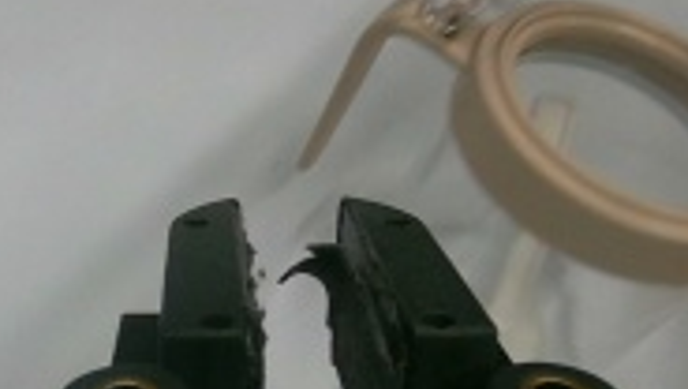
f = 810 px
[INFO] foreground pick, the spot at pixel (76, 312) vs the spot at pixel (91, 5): spot at pixel (76, 312)
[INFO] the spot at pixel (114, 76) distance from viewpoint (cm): 29.3
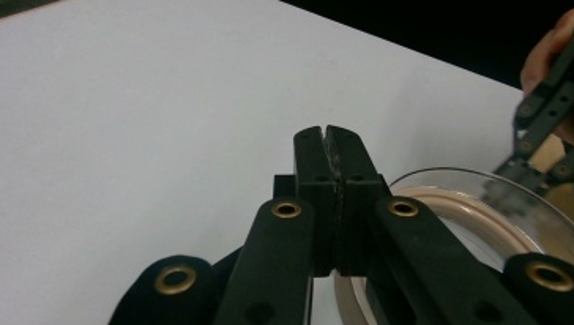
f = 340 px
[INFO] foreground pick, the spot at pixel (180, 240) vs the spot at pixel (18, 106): spot at pixel (180, 240)
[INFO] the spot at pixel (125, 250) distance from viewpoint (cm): 19.7
